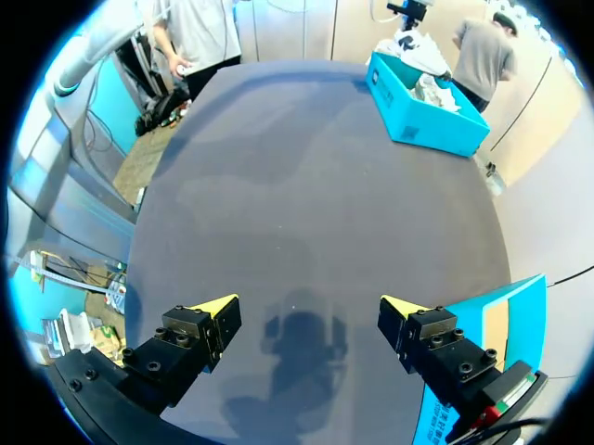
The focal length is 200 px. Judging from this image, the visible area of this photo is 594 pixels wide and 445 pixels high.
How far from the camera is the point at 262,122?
454 mm

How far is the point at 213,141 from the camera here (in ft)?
1.41

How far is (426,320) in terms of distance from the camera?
0.221 ft

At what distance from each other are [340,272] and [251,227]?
0.18 meters

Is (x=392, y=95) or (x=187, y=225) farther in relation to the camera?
(x=392, y=95)

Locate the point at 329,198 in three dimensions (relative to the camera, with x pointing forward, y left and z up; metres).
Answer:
(0.370, -0.037, 0.056)

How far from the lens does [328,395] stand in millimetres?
238

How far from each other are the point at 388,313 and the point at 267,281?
24.4 centimetres

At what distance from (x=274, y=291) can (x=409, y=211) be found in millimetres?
303

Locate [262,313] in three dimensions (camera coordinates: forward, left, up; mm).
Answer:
(290, 79, -140)

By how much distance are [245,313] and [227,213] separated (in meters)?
0.19

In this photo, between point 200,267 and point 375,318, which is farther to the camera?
point 200,267

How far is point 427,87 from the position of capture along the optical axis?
0.45 m

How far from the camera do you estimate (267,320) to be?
0.29 metres

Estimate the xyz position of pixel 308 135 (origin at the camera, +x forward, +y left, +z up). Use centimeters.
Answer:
(43.5, 0.5, 22.2)

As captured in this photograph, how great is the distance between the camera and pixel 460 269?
320 mm

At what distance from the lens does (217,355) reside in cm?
7.6

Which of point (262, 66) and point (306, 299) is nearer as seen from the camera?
point (306, 299)

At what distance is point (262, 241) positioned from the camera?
1.103 ft

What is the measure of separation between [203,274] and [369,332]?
30.6cm

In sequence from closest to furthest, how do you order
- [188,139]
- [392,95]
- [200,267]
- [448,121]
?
[200,267] → [448,121] → [392,95] → [188,139]

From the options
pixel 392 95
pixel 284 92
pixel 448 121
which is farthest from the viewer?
pixel 284 92

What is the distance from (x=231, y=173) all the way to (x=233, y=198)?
0.07m
